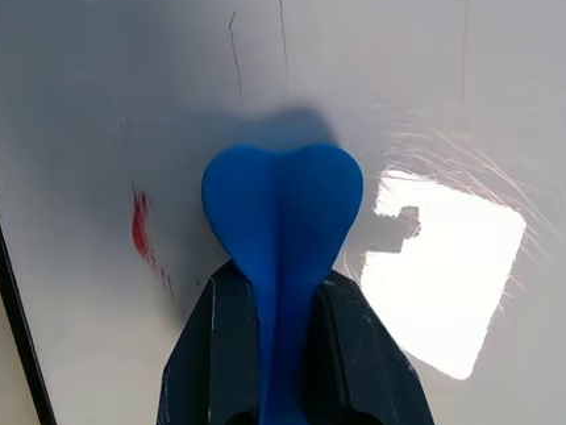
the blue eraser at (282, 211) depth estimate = 108 millimeters
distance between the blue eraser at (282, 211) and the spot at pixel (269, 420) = 45 millimeters
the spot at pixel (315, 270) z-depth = 107 millimeters
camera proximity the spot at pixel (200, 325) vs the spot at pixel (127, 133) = The spot at pixel (200, 325)
